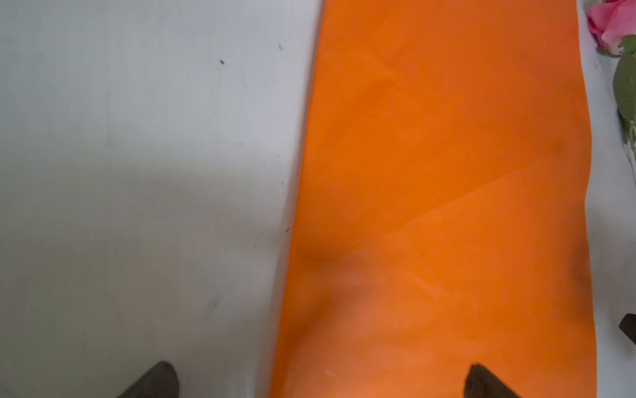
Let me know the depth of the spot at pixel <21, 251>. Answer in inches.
The camera is 3.3 in from the spot at pixel <21, 251>.
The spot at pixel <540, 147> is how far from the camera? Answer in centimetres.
The depth is 23.0 cm.
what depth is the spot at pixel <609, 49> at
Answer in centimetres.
Approximately 32.4 cm.
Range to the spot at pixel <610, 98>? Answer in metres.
Maybe 0.332 m.
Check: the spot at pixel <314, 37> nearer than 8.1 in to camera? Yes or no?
yes
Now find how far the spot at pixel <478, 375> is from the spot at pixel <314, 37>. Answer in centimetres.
Looks like 14.3 cm.
